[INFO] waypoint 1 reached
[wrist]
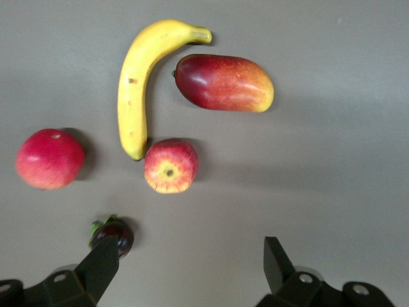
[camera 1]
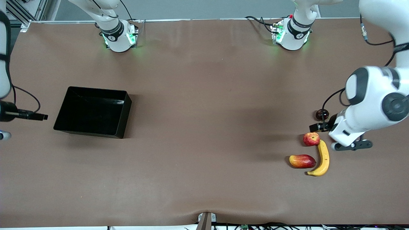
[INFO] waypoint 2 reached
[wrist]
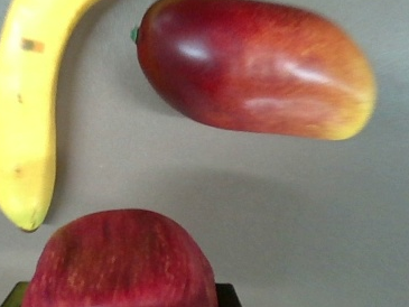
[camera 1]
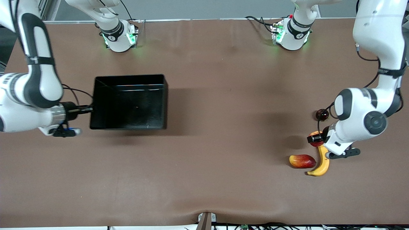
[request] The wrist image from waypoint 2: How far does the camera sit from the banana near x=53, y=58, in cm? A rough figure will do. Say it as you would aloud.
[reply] Twenty-one centimetres
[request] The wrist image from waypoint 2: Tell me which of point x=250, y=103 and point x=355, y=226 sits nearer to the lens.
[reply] Point x=250, y=103
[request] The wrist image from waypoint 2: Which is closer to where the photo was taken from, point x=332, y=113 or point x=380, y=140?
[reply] Point x=332, y=113
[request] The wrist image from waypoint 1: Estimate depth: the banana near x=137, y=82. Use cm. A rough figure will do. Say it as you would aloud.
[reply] Thirty centimetres
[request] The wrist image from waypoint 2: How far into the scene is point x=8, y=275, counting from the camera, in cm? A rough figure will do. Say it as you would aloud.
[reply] Twenty-seven centimetres
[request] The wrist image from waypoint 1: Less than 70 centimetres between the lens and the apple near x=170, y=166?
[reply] Yes
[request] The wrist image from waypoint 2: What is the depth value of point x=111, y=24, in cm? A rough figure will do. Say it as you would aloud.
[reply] Twenty-four centimetres
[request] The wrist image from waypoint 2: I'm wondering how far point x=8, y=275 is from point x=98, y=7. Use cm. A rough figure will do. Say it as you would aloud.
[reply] Eighteen centimetres
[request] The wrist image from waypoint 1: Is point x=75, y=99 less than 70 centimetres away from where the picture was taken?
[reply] Yes
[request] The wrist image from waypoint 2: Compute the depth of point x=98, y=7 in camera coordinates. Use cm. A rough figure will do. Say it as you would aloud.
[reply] Twenty-four centimetres
